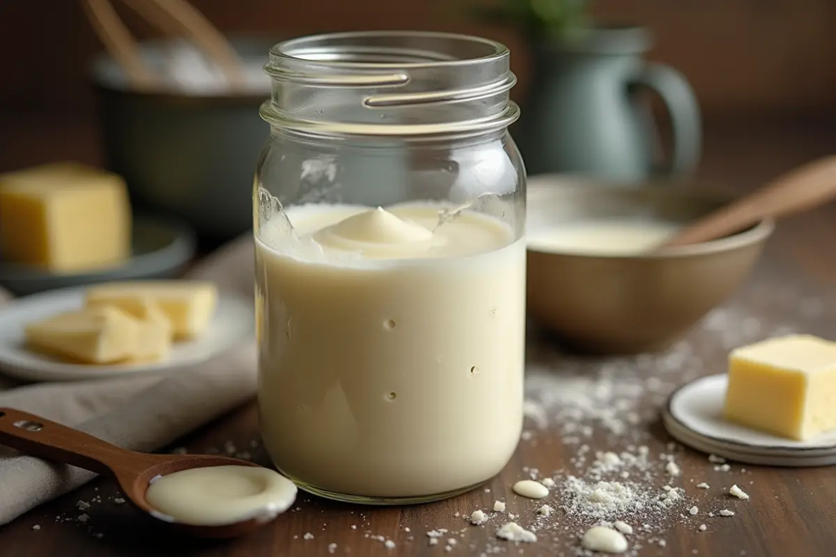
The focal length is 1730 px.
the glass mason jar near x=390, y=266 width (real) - 3.5 inches
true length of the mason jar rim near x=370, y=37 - 3.3 inches
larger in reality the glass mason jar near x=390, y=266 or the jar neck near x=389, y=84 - the glass mason jar
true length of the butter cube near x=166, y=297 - 2.0 inches
